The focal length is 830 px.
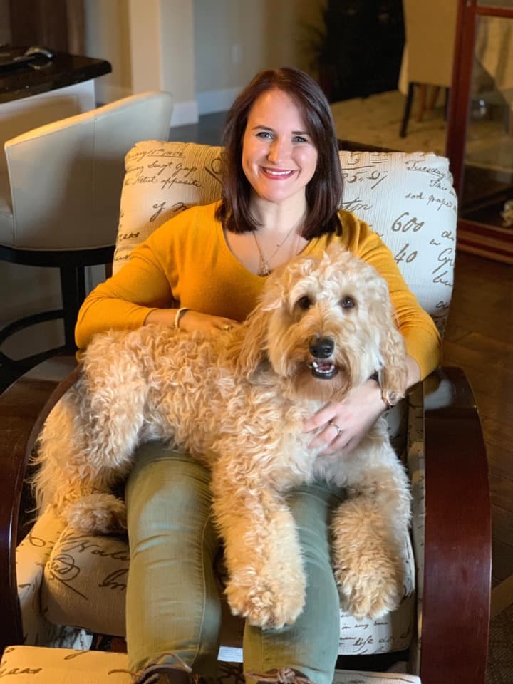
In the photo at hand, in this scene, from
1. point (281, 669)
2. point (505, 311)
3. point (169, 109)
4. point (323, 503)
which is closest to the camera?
point (281, 669)

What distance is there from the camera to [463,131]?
14.3 ft

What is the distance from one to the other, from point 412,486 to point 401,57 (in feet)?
20.4

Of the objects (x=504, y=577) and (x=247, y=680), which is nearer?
(x=247, y=680)

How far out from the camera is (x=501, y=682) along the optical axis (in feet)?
6.22

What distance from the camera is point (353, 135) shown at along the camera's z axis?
622 centimetres

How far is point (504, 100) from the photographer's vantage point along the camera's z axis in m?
4.21

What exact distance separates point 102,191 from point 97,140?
155mm

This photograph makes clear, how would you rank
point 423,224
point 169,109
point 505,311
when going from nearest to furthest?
1. point 423,224
2. point 169,109
3. point 505,311

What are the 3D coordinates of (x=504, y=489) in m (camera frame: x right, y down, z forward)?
(0.78, 0.46, 2.62)

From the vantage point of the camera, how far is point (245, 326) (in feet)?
5.21

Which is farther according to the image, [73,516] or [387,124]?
[387,124]

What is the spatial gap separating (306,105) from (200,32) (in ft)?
16.1

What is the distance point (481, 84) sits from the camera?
423 cm

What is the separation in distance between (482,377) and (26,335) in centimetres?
178

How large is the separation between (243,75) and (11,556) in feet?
19.2

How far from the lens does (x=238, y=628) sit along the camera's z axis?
1.45 meters

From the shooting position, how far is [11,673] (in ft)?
4.34

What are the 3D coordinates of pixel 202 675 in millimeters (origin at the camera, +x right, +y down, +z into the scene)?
(-88, 545, 1363)

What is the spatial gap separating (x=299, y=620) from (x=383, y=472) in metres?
0.38

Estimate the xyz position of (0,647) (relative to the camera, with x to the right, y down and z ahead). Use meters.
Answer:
(-0.44, 0.53, 1.45)

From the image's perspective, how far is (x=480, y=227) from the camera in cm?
441

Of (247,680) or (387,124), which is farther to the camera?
(387,124)
